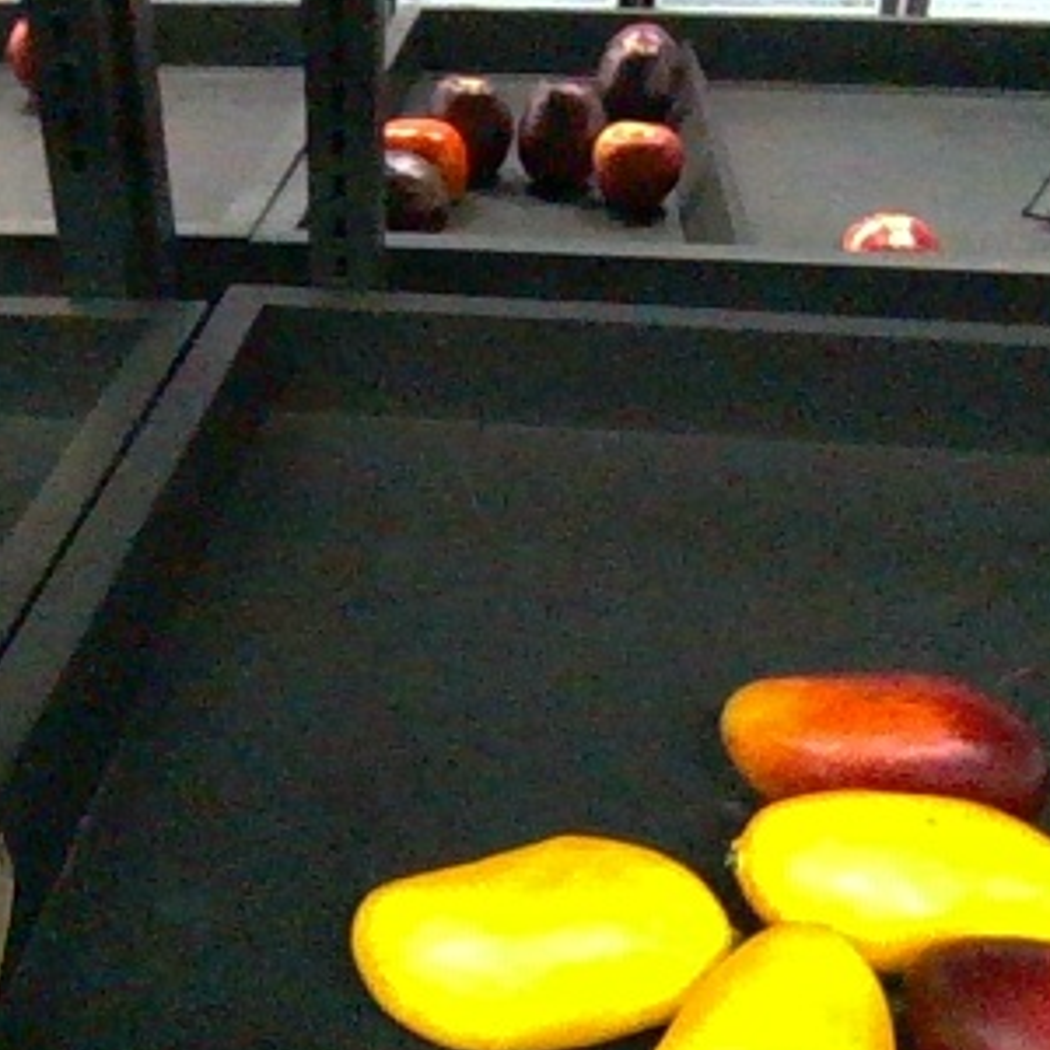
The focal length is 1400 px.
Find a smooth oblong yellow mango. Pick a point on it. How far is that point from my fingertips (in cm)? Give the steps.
Where the fingertips would meet: pixel (545, 816), depth ≈ 10.0 cm
Smooth oblong yellow mango: pixel (554, 943), depth ≈ 45.1 cm
Ahead = object depth − fingertip depth = 45.1 − 10.0 = 35.1 cm
Right of the fingertips ≈ 3.1 cm
Down from the fingertips ≈ 12.0 cm
Straight-line distance = √(ahead² + right² + down²) = √(35.1² + 3.1² + 12.0²) = 37.2 cm
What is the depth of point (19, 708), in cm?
53.8
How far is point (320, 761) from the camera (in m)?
0.60
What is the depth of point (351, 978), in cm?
49.7
